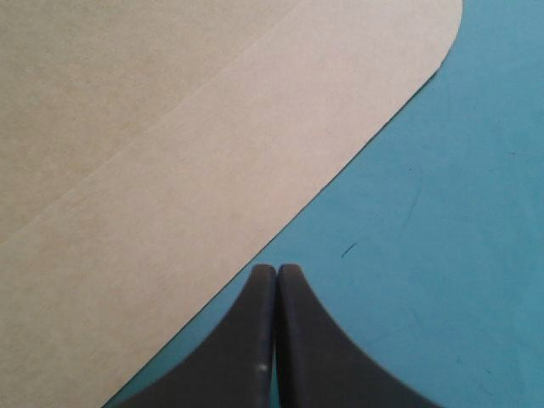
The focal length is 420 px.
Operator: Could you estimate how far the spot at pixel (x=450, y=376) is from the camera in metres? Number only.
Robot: 0.202
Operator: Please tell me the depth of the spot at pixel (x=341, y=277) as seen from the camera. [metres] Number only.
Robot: 0.221
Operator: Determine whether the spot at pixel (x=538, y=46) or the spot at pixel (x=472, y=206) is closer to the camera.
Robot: spot at pixel (x=472, y=206)
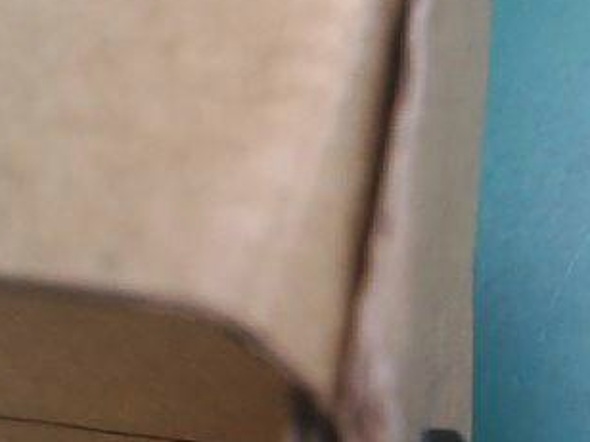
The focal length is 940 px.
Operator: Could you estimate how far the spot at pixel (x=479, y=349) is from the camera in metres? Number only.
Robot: 0.302
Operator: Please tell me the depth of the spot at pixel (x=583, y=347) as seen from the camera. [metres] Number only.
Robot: 0.292
